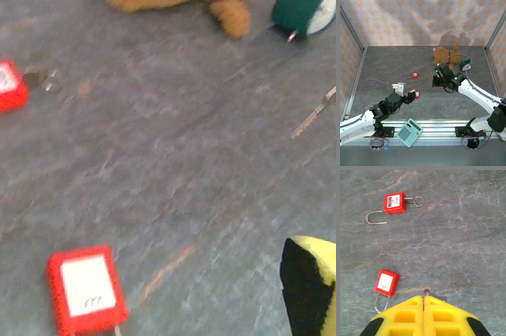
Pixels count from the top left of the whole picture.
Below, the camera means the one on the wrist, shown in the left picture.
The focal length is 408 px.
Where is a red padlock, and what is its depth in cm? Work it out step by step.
Pixel: (86, 292)
Edges: (55, 310), (123, 299)
Apparent size = √((123 - 55)² + (310 - 299)²) = 69 px
Actual size ≈ 4.0 cm
Distance from the camera = focal length · actual size / apparent size = 408 · 4.0 / 69 = 23.7 cm
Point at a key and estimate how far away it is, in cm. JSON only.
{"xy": [326, 100], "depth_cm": 45.8}
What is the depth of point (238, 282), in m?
0.29
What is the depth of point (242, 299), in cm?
28.0
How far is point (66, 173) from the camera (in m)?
0.31
